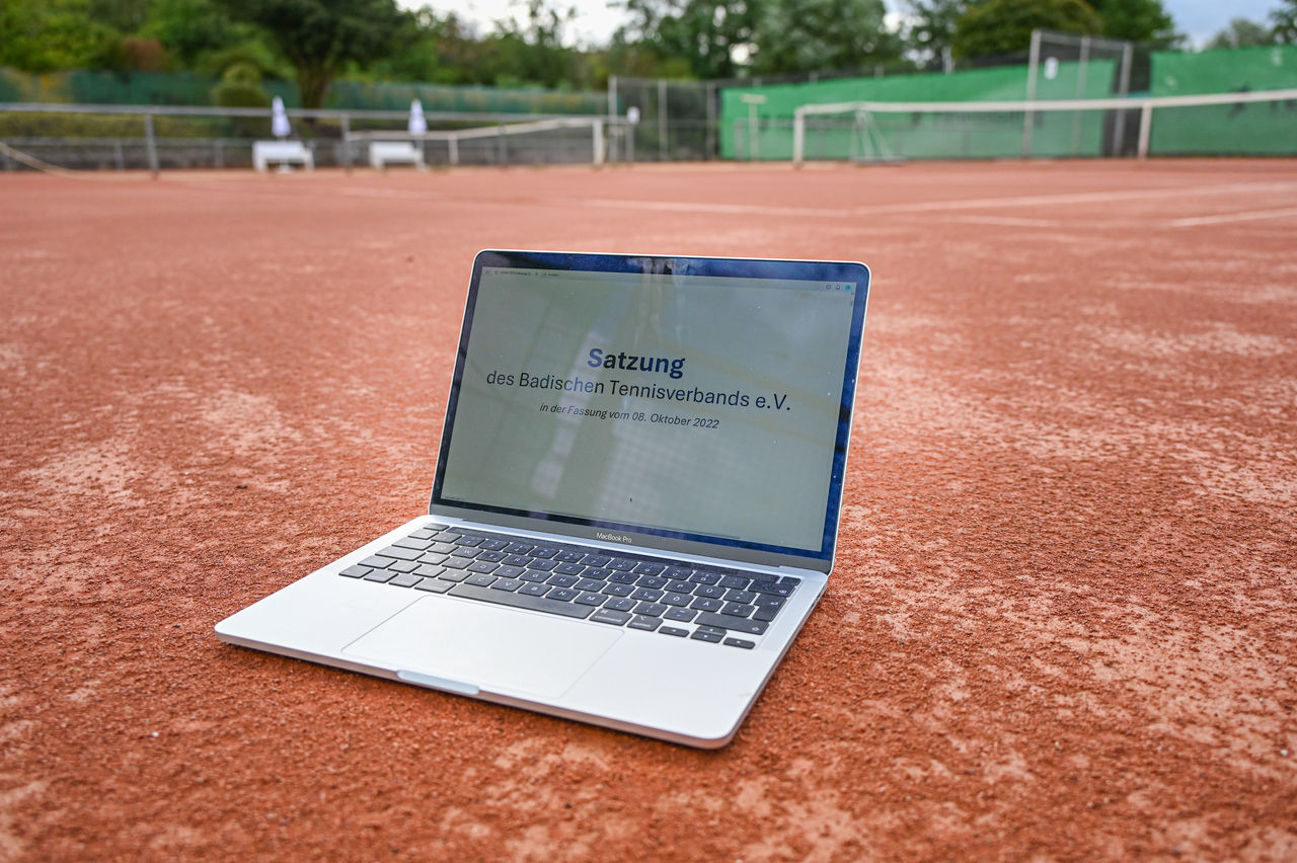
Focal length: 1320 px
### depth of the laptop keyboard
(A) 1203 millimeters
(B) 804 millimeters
B

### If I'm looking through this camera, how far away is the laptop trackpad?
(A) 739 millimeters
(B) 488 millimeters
A

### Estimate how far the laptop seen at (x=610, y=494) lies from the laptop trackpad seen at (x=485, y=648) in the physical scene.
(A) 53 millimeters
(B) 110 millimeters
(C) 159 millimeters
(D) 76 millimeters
C

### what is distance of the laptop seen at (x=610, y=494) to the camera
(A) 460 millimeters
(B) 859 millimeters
B

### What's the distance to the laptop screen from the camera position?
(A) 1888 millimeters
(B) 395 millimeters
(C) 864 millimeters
C

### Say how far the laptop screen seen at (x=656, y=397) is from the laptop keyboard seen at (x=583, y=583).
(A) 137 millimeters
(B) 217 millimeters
A

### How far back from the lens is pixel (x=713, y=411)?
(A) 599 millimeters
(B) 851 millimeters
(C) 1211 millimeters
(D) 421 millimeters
B

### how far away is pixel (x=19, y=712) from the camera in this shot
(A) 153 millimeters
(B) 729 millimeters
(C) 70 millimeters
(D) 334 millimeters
B

